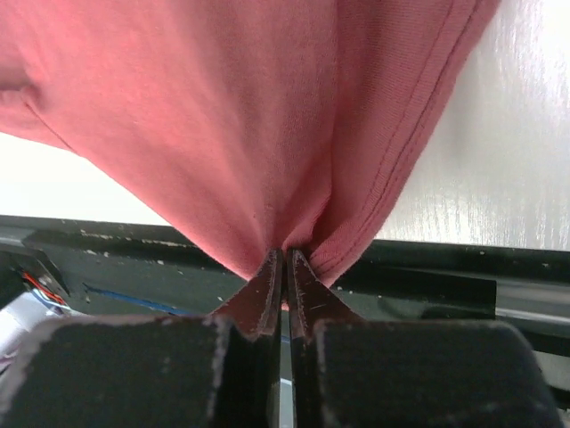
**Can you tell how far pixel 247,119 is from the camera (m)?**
I'd estimate 0.154 metres.

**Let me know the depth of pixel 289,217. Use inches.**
Pixel 289,217 sits about 6.1 inches away.

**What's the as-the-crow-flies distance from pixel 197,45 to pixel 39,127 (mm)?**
I'd say 158 millimetres.

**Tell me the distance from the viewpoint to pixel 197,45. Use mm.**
About 148 millimetres.

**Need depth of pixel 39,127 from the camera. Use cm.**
Roughly 23.6 centimetres.

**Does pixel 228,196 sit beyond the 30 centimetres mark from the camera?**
nope

